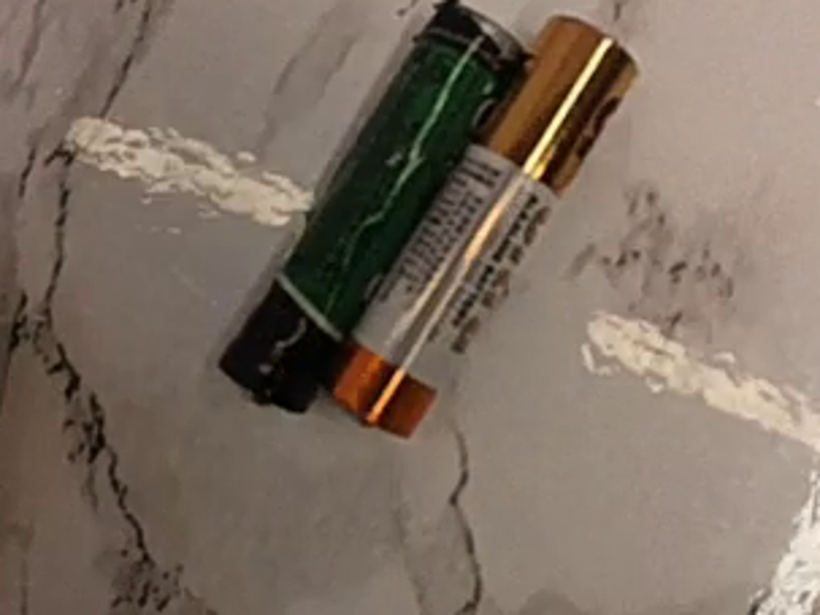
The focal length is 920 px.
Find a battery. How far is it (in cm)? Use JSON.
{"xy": [461, 66], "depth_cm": 8.1}
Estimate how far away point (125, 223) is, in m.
0.095
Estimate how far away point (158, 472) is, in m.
0.097
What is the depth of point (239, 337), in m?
0.088
